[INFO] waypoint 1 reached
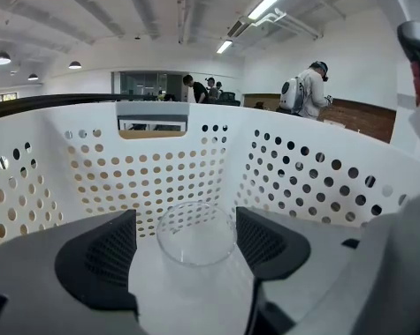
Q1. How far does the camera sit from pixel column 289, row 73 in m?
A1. 2.91 metres.

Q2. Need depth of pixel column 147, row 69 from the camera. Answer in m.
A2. 4.32 metres.

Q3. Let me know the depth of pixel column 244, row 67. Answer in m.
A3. 4.98 metres.

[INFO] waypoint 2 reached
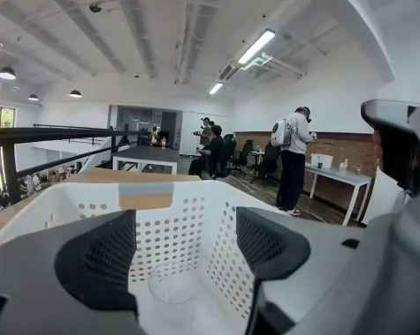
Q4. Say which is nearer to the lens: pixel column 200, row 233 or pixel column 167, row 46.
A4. Pixel column 200, row 233.

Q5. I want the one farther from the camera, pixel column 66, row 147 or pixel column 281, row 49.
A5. Pixel column 66, row 147.

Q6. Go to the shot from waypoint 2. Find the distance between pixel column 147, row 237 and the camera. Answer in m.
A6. 0.19 metres.

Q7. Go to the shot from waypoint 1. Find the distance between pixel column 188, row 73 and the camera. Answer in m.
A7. 4.99 metres.

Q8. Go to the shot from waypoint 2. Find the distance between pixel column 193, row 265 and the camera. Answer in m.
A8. 0.26 metres.

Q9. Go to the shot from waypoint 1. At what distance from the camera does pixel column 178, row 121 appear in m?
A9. 1.40 metres.

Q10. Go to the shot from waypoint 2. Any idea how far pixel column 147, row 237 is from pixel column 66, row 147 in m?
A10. 8.26 metres.

